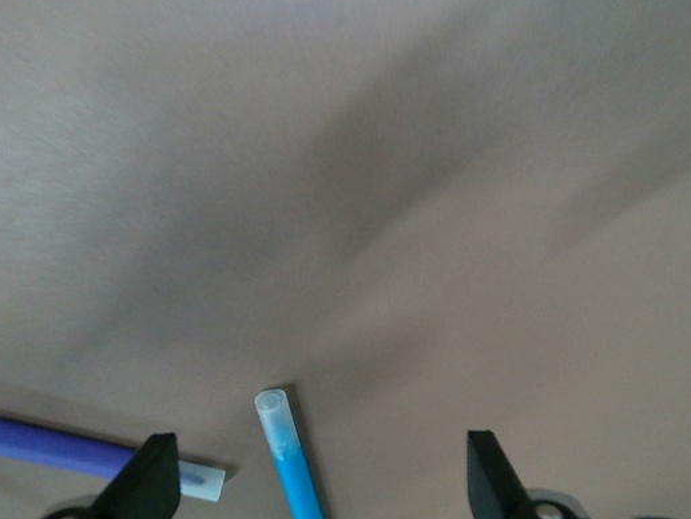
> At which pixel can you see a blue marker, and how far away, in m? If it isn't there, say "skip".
(296, 487), 0.27 metres
